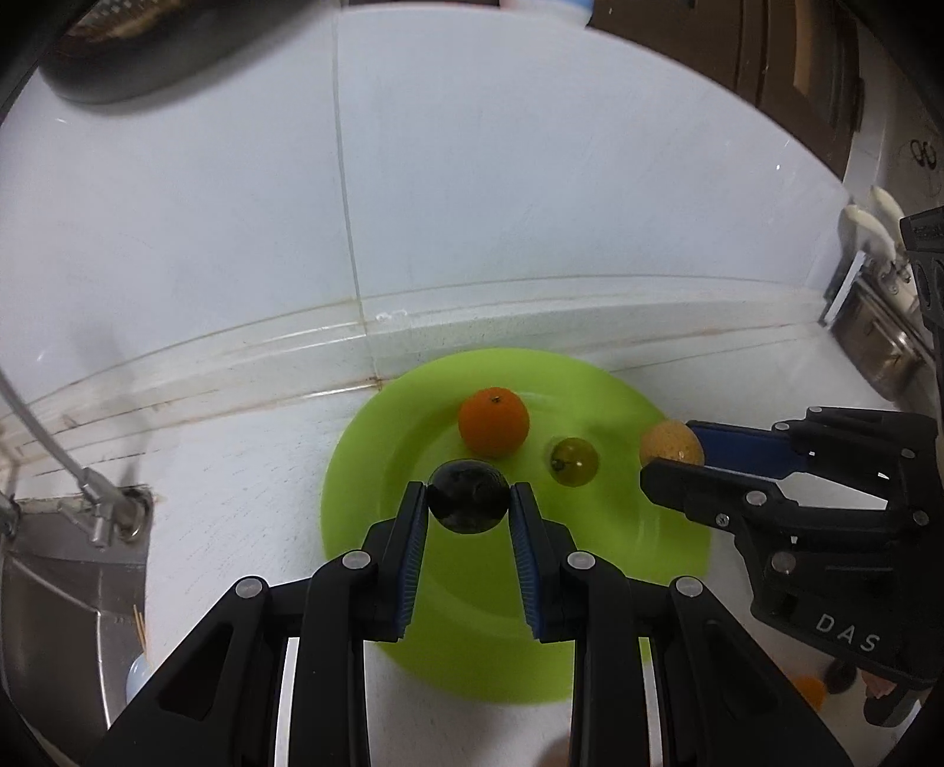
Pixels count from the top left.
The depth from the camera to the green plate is 14.1 centimetres.
